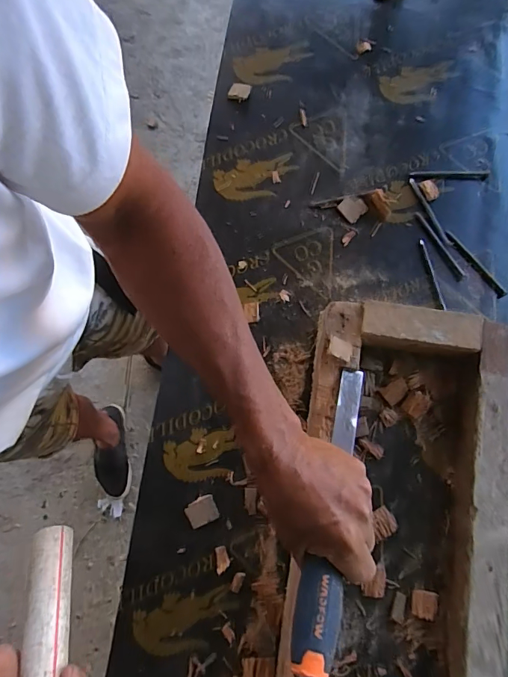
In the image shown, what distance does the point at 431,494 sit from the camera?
1.485 feet

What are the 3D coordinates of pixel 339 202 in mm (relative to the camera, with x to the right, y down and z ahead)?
(107, -169, 524)

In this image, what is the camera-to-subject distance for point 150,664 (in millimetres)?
429

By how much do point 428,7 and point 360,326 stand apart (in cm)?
49.5

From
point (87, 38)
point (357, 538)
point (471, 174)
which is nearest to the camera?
point (87, 38)

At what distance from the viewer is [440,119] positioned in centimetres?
55.5

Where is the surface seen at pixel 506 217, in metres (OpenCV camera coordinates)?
(0.319, -0.153, 0.532)

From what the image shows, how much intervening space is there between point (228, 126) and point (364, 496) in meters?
0.472

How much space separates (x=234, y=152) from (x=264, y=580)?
506mm

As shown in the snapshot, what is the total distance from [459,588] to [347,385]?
0.219m

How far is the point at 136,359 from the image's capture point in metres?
1.284

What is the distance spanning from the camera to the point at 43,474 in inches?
49.39

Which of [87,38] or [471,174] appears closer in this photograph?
[87,38]

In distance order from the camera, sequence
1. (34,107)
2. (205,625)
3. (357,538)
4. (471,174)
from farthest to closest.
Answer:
(471,174), (205,625), (357,538), (34,107)

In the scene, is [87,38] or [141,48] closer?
[87,38]

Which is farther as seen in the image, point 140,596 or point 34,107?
point 140,596

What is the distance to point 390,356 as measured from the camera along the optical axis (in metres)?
0.477

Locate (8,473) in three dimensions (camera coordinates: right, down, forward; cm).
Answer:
(-72.4, 39.8, 124.1)

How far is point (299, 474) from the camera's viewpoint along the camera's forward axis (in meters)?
0.334

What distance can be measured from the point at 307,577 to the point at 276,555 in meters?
0.131

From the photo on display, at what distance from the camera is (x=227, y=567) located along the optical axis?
43.9cm

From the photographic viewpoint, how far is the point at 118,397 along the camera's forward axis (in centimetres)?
132.3

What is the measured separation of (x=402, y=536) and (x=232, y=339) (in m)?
0.295
